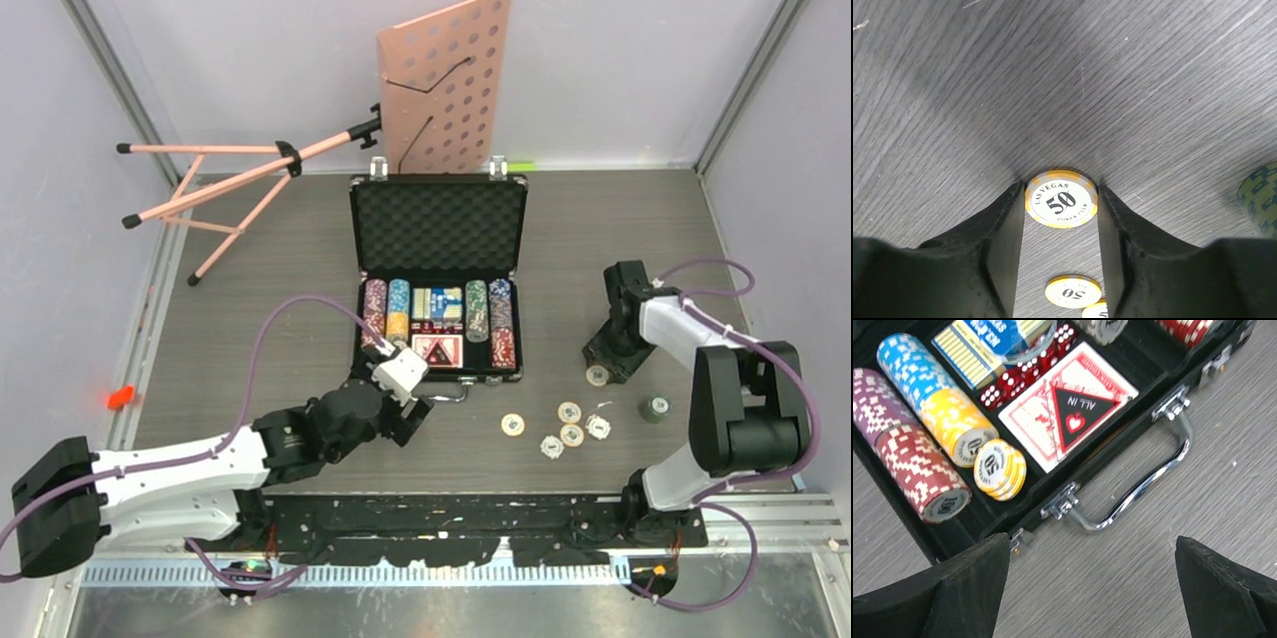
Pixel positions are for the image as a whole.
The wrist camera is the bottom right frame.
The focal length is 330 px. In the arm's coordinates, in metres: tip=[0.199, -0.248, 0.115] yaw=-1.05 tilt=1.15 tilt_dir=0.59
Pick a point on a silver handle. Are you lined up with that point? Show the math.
Silver handle: pixel (1140, 487)
Where the gripper would land if lowered vertically: (1111, 564)
Error right in the picture ≈ 0.023 m
Error up in the picture ≈ 0.055 m
Picture right, in the arm's axes = (cos(yaw), sin(yaw)) = (cos(-1.05), sin(-1.05)) = (0.498, -0.867)
Picture up, in the arm's axes = (-sin(yaw), cos(yaw)) = (0.867, 0.498)
Move = error right × picture right + error up × picture up = 0.023 × (0.498, -0.867) + 0.055 × (0.867, 0.498) = (0.059, 0.007) m
Target = tip + move = (0.199, -0.248) + (0.059, 0.007) = (0.258, -0.241) m
Distance to move = √(0.059² + 0.007²) = 0.059 m
Lined up (within 0.02 m)? 0.059 ≥ 0.02, so no
